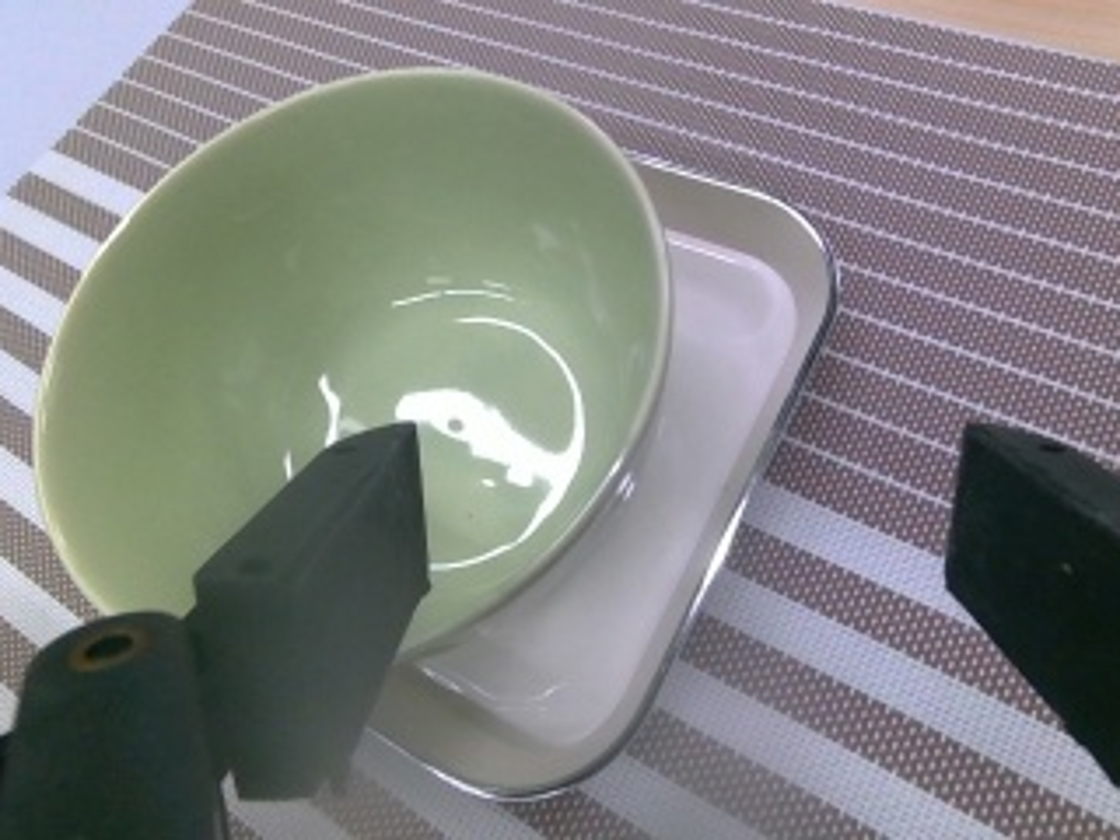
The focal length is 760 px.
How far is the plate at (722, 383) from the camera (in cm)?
17.3
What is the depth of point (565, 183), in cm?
15.9
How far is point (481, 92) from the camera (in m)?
0.156
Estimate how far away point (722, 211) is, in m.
0.199
